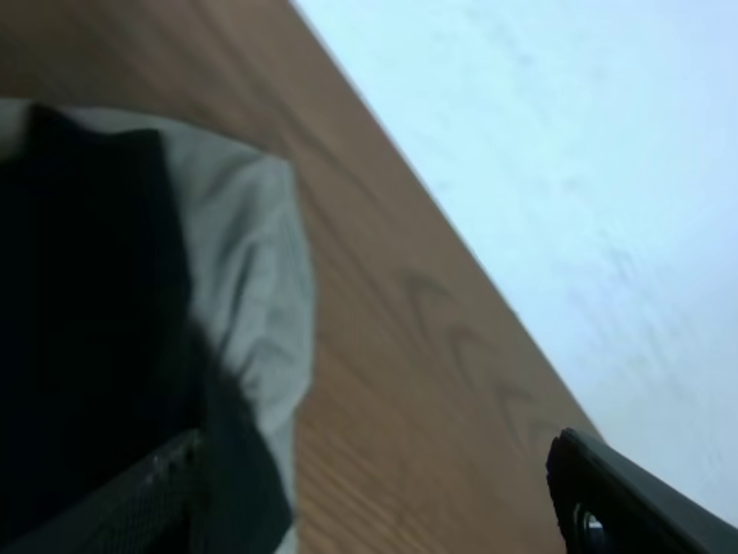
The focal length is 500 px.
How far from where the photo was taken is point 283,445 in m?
0.327

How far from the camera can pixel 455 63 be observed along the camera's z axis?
0.393 meters

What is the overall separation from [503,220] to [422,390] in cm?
18.8

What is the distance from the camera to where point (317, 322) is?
0.379 metres

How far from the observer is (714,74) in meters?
0.331

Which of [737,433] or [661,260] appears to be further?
[737,433]

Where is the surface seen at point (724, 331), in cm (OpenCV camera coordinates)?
(37.2, 5.7, 50.7)

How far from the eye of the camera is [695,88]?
34.2 centimetres

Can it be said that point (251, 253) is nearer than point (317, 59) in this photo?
Yes

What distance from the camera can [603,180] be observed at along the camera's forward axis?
423 mm

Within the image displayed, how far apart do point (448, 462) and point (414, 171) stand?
0.939 ft

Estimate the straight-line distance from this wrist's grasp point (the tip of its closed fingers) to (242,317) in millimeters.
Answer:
201

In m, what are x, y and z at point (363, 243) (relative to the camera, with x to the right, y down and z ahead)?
(-0.004, -0.028, 0.429)

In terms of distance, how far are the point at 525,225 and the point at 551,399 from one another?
11.54 inches

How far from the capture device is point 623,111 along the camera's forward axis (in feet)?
1.221

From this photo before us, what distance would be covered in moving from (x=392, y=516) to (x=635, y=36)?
1.335ft

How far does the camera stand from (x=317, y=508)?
359mm

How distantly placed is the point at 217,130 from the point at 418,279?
0.232 m

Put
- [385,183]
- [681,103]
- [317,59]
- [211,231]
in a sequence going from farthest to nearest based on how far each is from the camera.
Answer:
[385,183] > [317,59] > [681,103] > [211,231]

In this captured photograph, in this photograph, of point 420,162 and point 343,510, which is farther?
point 420,162

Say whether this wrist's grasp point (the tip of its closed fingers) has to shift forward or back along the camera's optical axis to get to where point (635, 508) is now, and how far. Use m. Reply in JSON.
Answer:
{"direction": "back", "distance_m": 0.029}

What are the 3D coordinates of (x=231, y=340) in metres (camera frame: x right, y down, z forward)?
(-0.076, 0.035, 0.278)

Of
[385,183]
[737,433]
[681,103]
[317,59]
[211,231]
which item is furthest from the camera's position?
[737,433]

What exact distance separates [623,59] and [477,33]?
0.105 metres

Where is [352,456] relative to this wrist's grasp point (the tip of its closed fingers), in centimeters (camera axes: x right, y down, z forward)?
(-1.5, 10.6, 29.5)

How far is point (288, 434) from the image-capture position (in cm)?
33.1

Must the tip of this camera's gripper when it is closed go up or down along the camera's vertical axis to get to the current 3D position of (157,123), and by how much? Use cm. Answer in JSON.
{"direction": "up", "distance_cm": 11.3}
